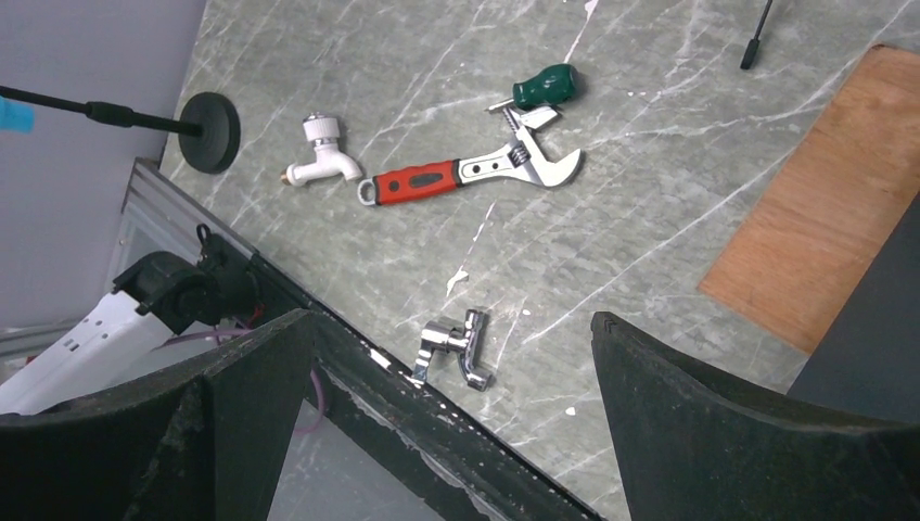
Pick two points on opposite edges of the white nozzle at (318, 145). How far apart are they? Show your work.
Actual size ≈ 7.1 cm
Endpoints: (316, 113), (321, 177)
Apparent size = √((321 − 316)² + (177 − 113)²) = 64 px
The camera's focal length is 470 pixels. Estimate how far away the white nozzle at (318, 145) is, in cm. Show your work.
Depth = focal length × actual size / apparent size = 470 × 7.1 / 64 = 52.1 cm
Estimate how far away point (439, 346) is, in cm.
49.4
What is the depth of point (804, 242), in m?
0.366
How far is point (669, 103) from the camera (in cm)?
40.9
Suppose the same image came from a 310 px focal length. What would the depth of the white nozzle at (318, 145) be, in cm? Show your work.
Depth = focal length × actual size / apparent size = 310 × 7.1 / 64 = 34.4 cm
